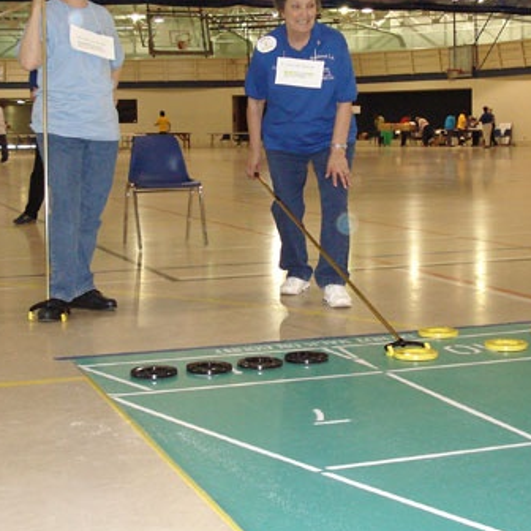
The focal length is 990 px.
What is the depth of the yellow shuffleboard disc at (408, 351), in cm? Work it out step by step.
Edges: (385, 353), (437, 352)
Real size ≈ 19.7 cm
Size in pixels = √((437 - 385)² + (353 - 352)²) = 52 px
Depth = focal length × real size / size in pixels = 990 × 19.7 / 52 = 375.1 cm
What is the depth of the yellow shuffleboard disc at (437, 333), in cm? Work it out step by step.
Edges: (417, 333), (458, 333)
Real size ≈ 16.9 cm
Size in pixels = 458 - 417 = 41 px
Depth = focal length × real size / size in pixels = 990 × 16.9 / 41 = 408.1 cm
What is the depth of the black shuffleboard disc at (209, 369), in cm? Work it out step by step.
Edges: (185, 367), (232, 367)
Real size ≈ 16.9 cm
Size in pixels = 232 - 185 = 47 px
Depth = focal length × real size / size in pixels = 990 × 16.9 / 47 = 356.0 cm
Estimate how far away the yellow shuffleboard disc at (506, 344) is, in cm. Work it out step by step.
Edges: (484, 345), (528, 345)
Real size ≈ 17.3 cm
Size in pixels = 528 - 484 = 44 px
Depth = focal length × real size / size in pixels = 990 × 17.3 / 44 = 389.2 cm
